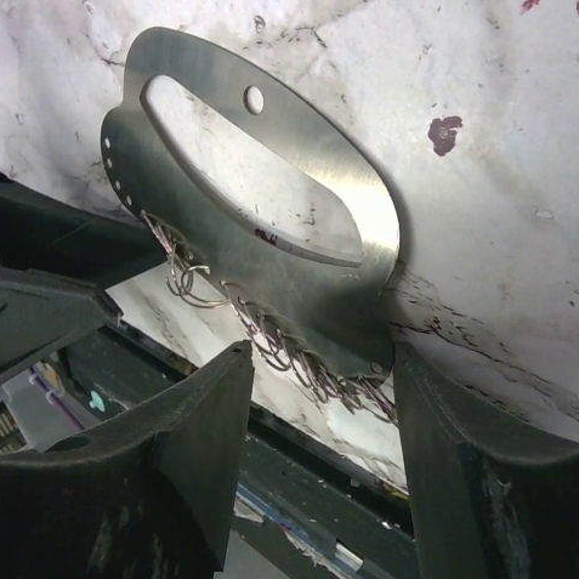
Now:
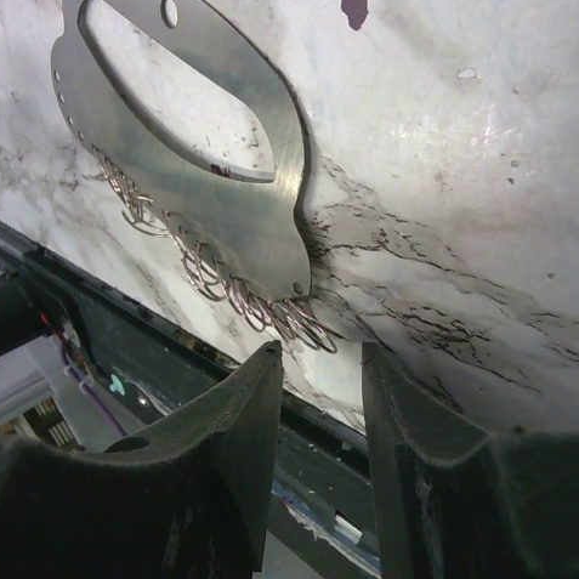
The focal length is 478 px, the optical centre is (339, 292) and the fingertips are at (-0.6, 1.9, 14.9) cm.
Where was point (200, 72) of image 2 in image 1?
[277, 153]
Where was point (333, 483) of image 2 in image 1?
[339, 516]
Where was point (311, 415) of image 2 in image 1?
[315, 448]
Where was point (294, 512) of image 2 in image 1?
[292, 539]
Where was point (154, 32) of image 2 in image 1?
[232, 115]
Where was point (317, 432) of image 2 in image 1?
[326, 468]
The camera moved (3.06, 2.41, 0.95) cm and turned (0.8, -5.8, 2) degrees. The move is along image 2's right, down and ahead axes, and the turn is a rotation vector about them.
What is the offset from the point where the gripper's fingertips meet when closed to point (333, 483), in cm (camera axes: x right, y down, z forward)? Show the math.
Same point in image 1: (339, 516)
Lens distortion: small
With the camera's turn undone = (339, 516) rotated by (-0.8, 5.8, -2) degrees = (396, 525)
Parallax in x = 396 - 333 = 63 px
Pixels from centre = 396 - 339 = 57 px
Depth = (focal length × move right - pixels from centre × move ahead) / parallax = (478 × 3.06 - 57 × 0.95) / 63 = (1462.68 - 54.15) / 63 = 1408.53 / 63 = 22.4 cm
Right of the camera = (x - centre x) × depth / focal length = (333 - 339) × 22.4 / 478 = -0.3 cm
Down from the camera = (y - centre y) × depth / focal length = (483 - 292) × 22.4 / 478 = 9.0 cm
From the fingertips = (right, down, depth) - fingertips = (-0.3, 9.0, 22.4) - (-0.6, 1.9, 14.9) = (0.3, 7.1, 7.5) cm
Between the fingers? no
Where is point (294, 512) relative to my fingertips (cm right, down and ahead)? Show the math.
Same point in image 1: (292, 539)
Lens distortion: small
With the camera's turn undone = (292, 539) rotated by (-0.8, 5.8, -2) degrees = (349, 547)
Parallax in x = 349 - 294 = 55 px
Pixels from centre = 349 - 339 = 10 px
Depth = (focal length × move right - pixels from centre × move ahead) / parallax = (478 × 3.06 - 10 × 0.95) / 55 = (1462.68 - 9.5) / 55 = 1453.18 / 55 = 26.4 cm
Right of the camera ≈ -2.5 cm
Down from the camera ≈ 12.3 cm
From the fingertips = (right, down, depth) - fingertips = (-2.5, 12.3, 26.4) - (-0.6, 1.9, 14.9) = (-1.9, 10.4, 11.5) cm
Between the fingers? no
